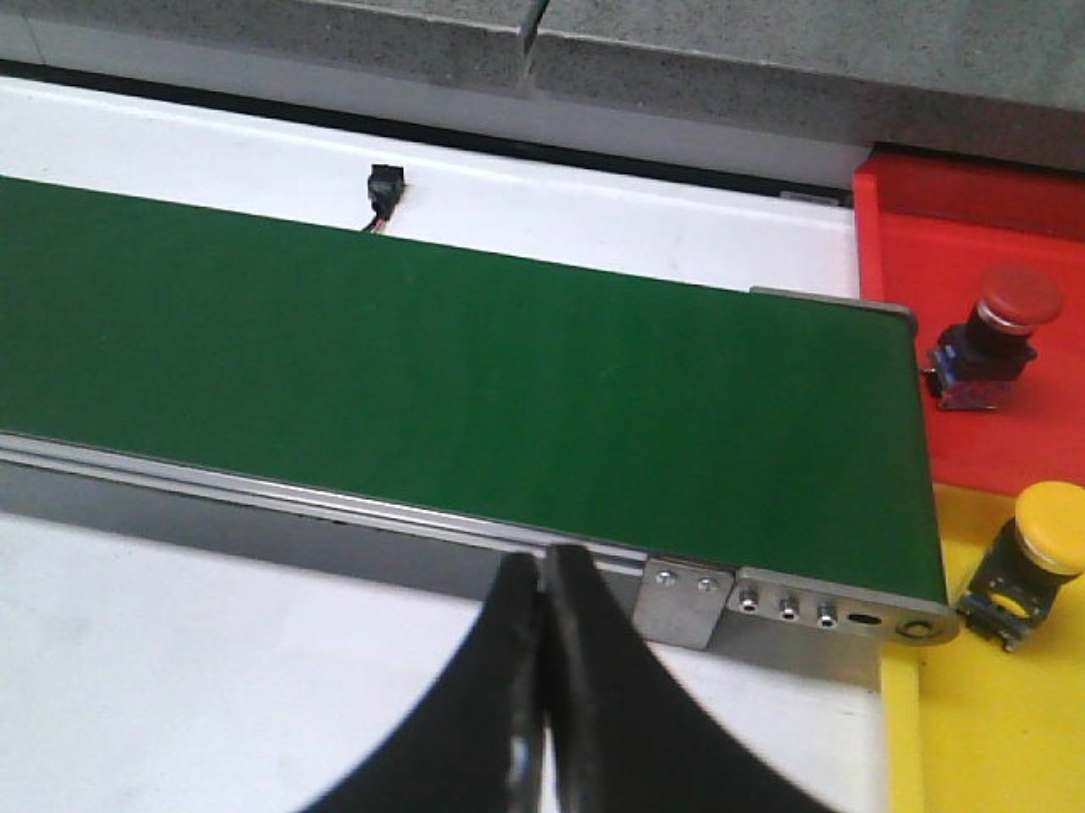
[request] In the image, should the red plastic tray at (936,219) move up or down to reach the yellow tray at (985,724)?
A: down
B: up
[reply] A
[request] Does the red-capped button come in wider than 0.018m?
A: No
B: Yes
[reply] B
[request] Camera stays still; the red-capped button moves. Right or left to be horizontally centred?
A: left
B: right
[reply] A
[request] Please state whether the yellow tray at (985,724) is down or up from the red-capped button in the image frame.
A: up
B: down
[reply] B
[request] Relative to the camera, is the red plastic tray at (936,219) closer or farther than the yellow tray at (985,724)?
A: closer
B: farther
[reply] B
